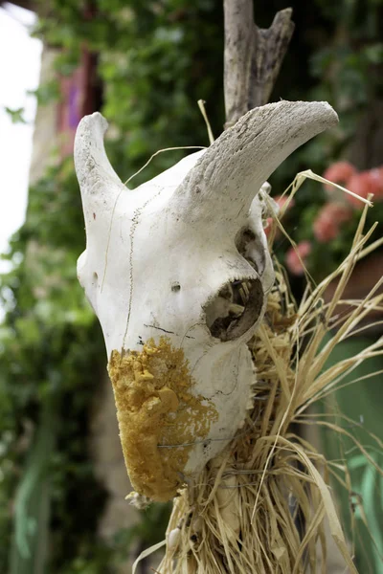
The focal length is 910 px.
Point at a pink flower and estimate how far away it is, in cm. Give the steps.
Location: (330, 221)
Endpoints: (317, 238), (344, 205)
Size in the image = √((344 − 317)² + (238 − 205)²) = 43 px
Real size ≈ 4.7 cm
Distance from the camera = focal length × real size ÷ size in the image = 910 × 4.7 ÷ 43 = 99.5 cm
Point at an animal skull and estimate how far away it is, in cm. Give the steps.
Location: (184, 285)
Endpoints: (149, 497), (244, 116)
Size in the image = √((244 − 149)² + (497 − 116)²) = 393 px
Real size ≈ 23.0 cm
Distance from the camera = focal length × real size ÷ size in the image = 910 × 23.0 ÷ 393 = 53.3 cm
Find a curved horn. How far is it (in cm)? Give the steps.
Location: (248, 157)
Endpoints: (181, 214), (323, 101)
Size in the image = √((323 − 181)² + (214 − 101)²) = 181 px
Real size ≈ 10.2 cm
Distance from the camera = focal length × real size ÷ size in the image = 910 × 10.2 ÷ 181 = 51.3 cm
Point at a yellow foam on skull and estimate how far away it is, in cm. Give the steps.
Location: (158, 415)
Endpoints: (150, 339), (164, 499)
Size in the image = √((164 − 150)² + (499 − 339)²) = 161 px
Real size ≈ 9.4 cm
Distance from the camera = focal length × real size ÷ size in the image = 910 × 9.4 ÷ 161 = 53.1 cm
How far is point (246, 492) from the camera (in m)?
0.580
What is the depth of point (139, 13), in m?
1.276
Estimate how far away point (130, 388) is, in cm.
52.7
